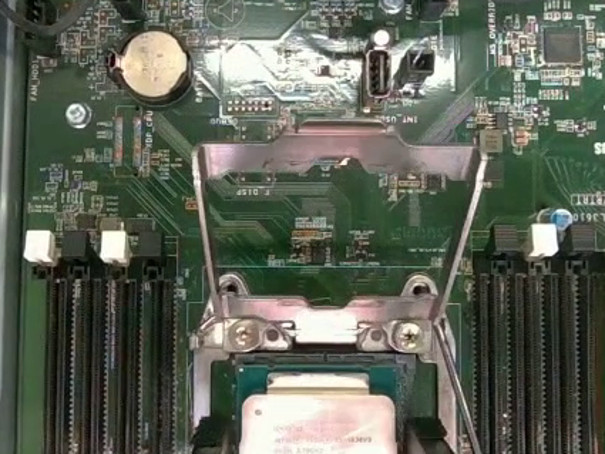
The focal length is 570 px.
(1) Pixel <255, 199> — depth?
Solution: 16.7 cm
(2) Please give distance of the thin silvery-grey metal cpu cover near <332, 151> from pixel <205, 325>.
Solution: 6.2 cm
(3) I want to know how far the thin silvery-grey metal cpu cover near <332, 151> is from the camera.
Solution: 16.6 cm
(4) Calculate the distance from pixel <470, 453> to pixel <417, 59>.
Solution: 11.4 cm
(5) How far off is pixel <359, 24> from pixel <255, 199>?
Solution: 6.2 cm
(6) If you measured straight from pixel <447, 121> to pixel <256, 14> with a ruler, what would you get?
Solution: 6.6 cm
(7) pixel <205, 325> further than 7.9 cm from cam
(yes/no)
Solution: yes
